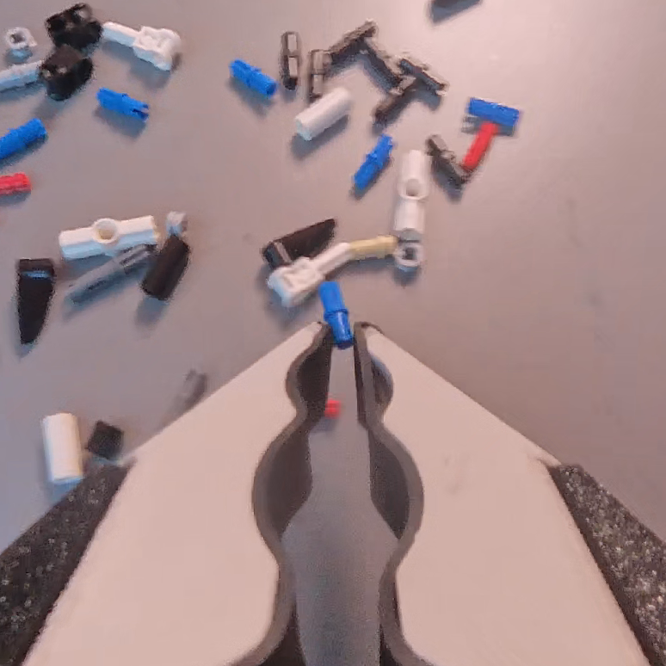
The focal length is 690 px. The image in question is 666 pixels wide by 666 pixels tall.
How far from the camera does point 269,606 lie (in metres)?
0.073

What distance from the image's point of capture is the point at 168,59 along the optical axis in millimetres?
212

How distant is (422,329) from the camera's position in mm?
184

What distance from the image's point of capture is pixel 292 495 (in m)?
0.103

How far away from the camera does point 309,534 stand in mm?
165

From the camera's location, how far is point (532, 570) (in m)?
0.077

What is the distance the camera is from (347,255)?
0.187 m
